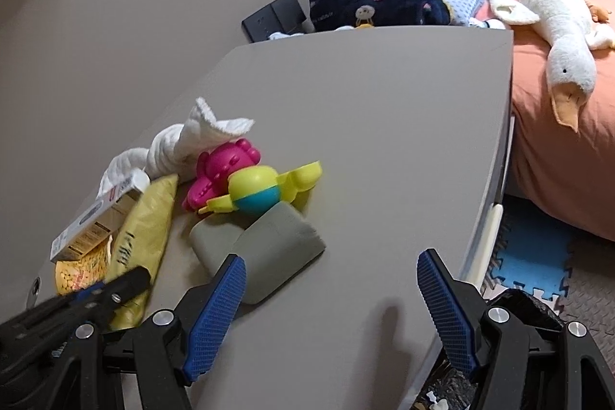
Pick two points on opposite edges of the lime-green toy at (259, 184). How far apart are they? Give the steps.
Real size: about 2.8 cm
Edges: (258, 165), (261, 213)
Size in the image = sqrt((261 - 258)^2 + (213 - 165)^2) = 48 px
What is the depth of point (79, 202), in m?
0.344
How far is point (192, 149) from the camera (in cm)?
19.9
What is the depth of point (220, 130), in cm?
19.1
